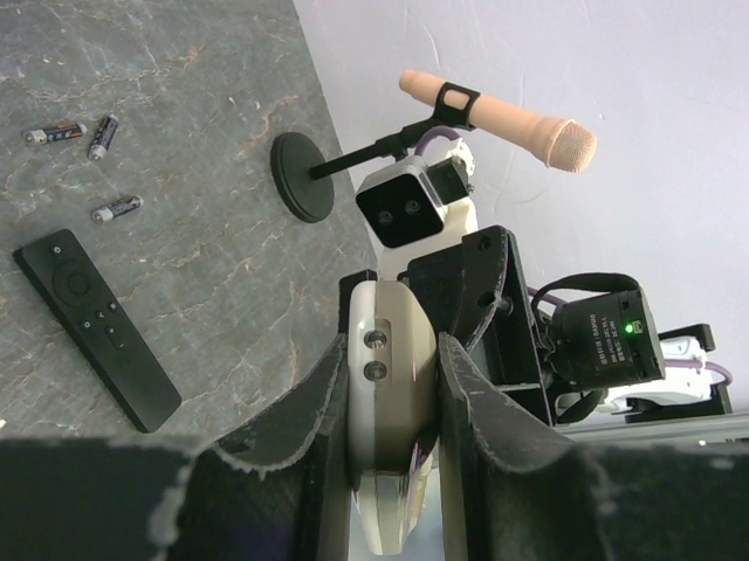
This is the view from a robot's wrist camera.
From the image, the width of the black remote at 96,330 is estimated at 0.037m.
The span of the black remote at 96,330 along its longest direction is 0.151m.
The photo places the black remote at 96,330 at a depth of 0.335m.
